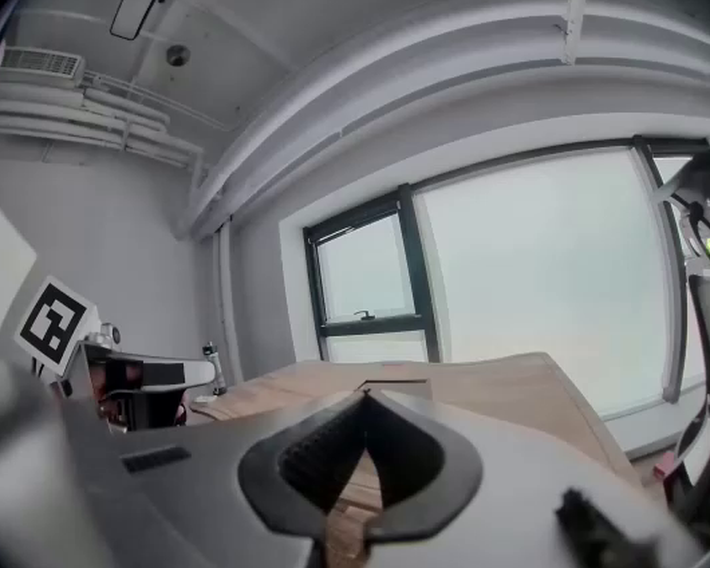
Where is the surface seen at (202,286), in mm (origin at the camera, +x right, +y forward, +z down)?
(-1605, 1875, 12)

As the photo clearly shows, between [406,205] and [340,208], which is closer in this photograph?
[406,205]

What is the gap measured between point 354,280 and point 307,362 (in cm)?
69.5

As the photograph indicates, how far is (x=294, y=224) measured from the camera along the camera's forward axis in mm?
1642

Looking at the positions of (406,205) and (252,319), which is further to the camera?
(252,319)

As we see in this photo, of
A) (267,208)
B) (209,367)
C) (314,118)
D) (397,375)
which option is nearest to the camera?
(209,367)

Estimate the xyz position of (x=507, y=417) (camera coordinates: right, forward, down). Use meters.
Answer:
(0.359, 0.352, 0.317)

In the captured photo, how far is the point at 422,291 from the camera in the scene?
3.913 feet

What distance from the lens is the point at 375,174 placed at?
1112 millimetres

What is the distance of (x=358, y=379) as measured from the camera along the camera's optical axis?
84.0 cm

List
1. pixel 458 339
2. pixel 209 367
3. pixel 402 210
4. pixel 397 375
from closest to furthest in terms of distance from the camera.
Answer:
pixel 209 367, pixel 397 375, pixel 458 339, pixel 402 210

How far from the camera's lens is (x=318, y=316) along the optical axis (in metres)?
1.664

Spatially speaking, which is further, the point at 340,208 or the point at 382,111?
the point at 340,208

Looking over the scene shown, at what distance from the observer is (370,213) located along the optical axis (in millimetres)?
1427

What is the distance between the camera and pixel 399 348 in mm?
1350

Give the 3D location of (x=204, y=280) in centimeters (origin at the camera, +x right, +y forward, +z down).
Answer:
(-160.1, 189.3, -4.5)

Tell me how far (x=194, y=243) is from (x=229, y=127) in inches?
50.47

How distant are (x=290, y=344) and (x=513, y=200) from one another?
179.8 cm

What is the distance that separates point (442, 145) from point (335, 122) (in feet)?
1.841

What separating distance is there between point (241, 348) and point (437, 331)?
1.737 meters

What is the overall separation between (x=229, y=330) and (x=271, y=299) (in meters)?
0.546

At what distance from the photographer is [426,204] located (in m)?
1.269

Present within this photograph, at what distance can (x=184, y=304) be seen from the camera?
1693 millimetres
